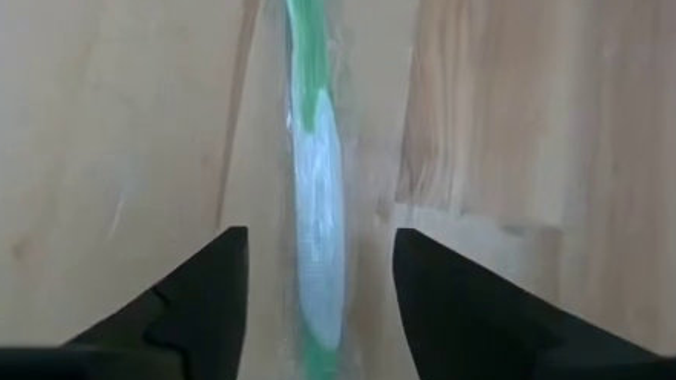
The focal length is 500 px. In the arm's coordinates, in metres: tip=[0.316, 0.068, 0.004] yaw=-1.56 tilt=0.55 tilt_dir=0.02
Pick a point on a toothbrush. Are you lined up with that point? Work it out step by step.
Toothbrush: at (321, 221)
Where the gripper would land: (316, 250)
Gap right in the image ≈ 0.001 m
Gap up in the image ≈ 0.007 m
Image right, in the arm's axes = (cos(yaw), sin(yaw)) = (cos(-1.56), sin(-1.56)) = (0.011, -1.000)
Image up, in the arm's axes = (-sin(yaw), cos(yaw)) = (1.000, 0.011)
Move = gap right * image right + gap up * image up = 0.001 * (0.011, -1.000) + 0.007 * (1.000, 0.011) = (0.007, -0.001) m
Target = tip + move = (0.316, 0.068) + (0.007, -0.001) = (0.323, 0.067) m
Distance to move = sqrt(0.007^2 + (-0.001)^2) = 0.007 m
Lined up (within 0.02 m)? 0.007 < 0.02, so yes
